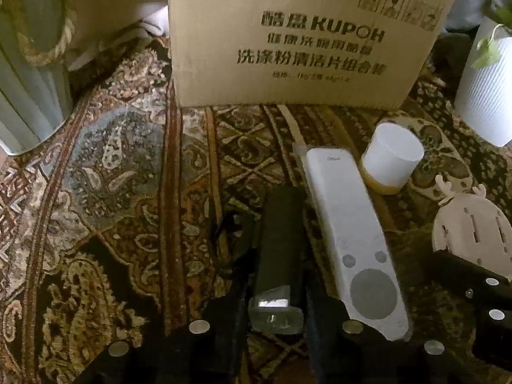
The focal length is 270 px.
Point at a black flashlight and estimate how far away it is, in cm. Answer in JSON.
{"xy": [279, 257], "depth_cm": 10.5}
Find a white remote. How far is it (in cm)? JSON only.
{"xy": [351, 234], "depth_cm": 15.6}
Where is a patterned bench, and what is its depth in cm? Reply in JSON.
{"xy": [70, 190], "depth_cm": 15.8}
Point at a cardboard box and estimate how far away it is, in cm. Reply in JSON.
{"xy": [300, 42], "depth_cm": 18.2}
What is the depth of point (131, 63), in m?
0.264
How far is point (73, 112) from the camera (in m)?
0.207
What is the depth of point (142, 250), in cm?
14.3
